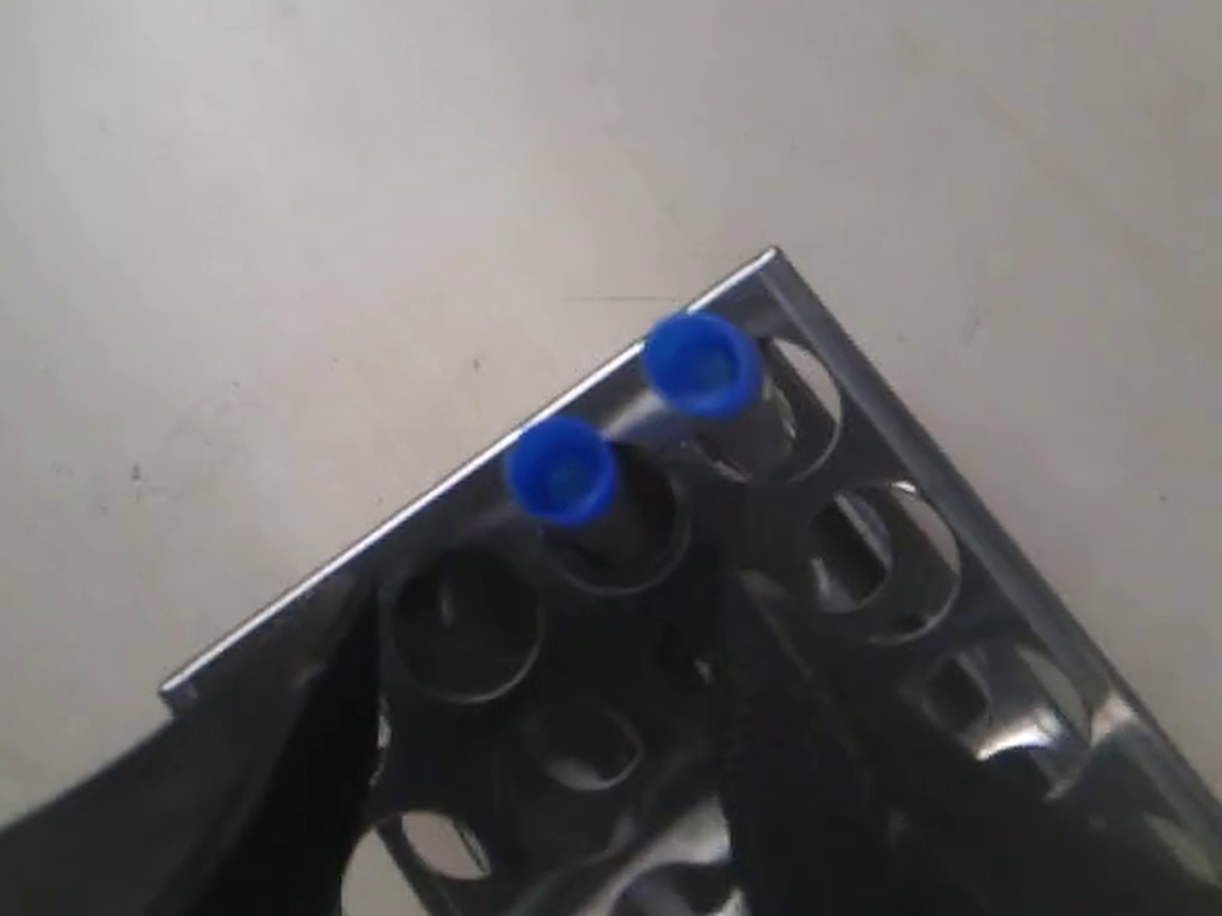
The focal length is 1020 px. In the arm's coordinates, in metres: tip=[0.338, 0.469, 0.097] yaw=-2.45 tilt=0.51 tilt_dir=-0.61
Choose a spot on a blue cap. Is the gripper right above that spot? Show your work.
Blue cap: at (558, 463)
Where the gripper would land: (570, 625)
Offset right in the picture ~ 0.002 m
Offset up in the picture ~ 0.021 m
Picture right, in the arm's axes = (cos(yaw), sin(yaw)) = (cos(-2.45), sin(-2.45)) = (-0.770, -0.638)
Picture up, in the arm's axes = (-sin(yaw), cos(yaw)) = (0.638, -0.770)
Move = offset right * picture right + offset up * picture up = 0.002 * (-0.770, -0.638) + 0.021 * (0.638, -0.770) = (0.012, -0.017) m
Goal = tip + move = (0.338, 0.469) + (0.012, -0.017) = (0.350, 0.452) m
Length of the move = sqrt(0.012**2 + (-0.017)**2) = 0.021 m
Lined up (within 0.02 m)? 0.021 >= 0.02, so no
